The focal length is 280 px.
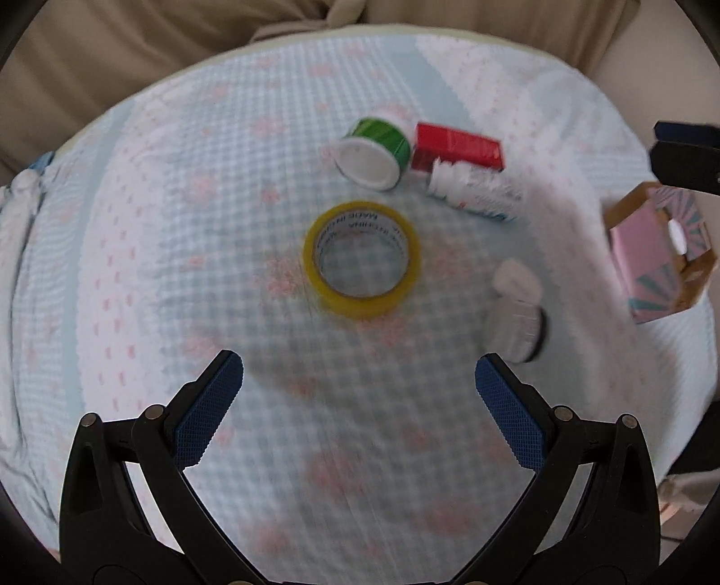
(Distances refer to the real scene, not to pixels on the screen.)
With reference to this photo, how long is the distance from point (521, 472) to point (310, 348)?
0.685ft

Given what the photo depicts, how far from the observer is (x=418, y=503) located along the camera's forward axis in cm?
15.8

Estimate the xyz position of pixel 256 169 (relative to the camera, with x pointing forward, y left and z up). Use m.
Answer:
(0.248, 0.104, 0.113)

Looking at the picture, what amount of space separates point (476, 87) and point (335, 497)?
0.526m

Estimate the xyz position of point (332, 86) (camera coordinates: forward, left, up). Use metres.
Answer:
(0.304, 0.037, 0.262)

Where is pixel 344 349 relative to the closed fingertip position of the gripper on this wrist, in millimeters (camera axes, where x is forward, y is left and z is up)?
(70, 11, -15)

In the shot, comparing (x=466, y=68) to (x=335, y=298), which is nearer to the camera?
(x=335, y=298)

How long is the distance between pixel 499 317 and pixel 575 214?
0.185 m

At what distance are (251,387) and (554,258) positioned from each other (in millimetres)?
299

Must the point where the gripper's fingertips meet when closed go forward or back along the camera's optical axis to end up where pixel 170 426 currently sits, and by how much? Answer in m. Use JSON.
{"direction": "back", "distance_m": 0.071}

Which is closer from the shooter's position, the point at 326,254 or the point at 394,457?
the point at 394,457

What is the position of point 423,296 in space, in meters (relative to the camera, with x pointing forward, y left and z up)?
(0.218, -0.050, -0.011)

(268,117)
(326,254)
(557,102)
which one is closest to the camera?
(326,254)

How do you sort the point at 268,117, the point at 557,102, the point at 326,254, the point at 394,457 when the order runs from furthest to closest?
the point at 557,102 > the point at 268,117 > the point at 326,254 > the point at 394,457

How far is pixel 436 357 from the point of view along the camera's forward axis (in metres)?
0.199

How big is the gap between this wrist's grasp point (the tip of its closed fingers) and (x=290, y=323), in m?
0.088

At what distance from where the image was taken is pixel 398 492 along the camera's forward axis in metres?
0.162

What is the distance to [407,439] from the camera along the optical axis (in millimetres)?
178

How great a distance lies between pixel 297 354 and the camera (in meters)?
0.195

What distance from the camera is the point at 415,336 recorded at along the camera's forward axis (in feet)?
0.675

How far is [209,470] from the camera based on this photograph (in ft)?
0.514

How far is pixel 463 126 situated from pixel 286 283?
273mm

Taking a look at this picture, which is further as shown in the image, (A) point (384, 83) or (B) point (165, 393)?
(A) point (384, 83)

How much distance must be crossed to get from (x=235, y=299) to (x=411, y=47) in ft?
1.684

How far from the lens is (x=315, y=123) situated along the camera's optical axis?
0.899 feet

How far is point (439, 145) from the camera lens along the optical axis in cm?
24.0

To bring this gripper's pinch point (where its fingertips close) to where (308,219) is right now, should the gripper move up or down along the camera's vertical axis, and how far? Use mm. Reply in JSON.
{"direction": "up", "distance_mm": 88}
